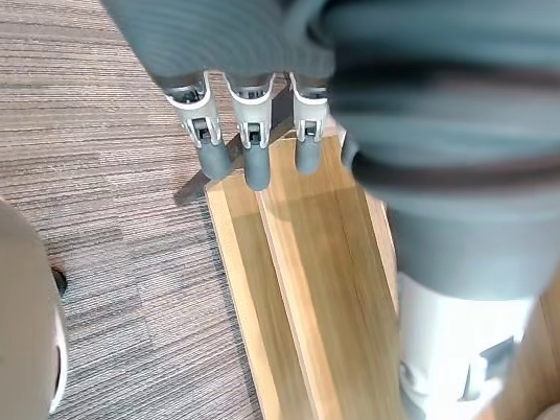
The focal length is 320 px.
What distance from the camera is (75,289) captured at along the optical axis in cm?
47.9

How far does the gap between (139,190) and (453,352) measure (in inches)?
22.17

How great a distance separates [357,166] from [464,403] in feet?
0.19

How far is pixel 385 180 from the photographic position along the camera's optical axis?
2.47 inches

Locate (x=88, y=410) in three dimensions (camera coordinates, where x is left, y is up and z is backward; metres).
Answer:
(0.293, -0.306, -0.464)

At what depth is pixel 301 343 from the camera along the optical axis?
1.127ft

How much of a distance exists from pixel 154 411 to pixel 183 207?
1.150 ft

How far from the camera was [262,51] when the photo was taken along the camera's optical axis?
0.252ft

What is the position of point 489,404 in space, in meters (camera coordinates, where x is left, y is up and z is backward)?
(-0.164, -0.153, -0.244)

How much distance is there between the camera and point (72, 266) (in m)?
0.48

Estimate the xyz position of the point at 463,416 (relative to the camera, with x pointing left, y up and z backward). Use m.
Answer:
(-0.043, -0.048, -0.073)

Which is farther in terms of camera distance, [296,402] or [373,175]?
[296,402]

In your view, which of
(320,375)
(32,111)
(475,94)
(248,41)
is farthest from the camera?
(32,111)

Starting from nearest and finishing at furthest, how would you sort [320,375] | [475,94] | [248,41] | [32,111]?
[475,94], [248,41], [320,375], [32,111]

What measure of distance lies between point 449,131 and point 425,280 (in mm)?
32

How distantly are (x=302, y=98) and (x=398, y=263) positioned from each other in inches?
3.36

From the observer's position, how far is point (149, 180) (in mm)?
562

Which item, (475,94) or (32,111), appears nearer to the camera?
(475,94)

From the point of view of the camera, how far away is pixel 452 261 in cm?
6.1

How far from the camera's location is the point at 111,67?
558mm

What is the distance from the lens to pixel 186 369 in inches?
21.48

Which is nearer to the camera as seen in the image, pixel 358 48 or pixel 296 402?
pixel 358 48

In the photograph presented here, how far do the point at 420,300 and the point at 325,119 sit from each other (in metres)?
0.10
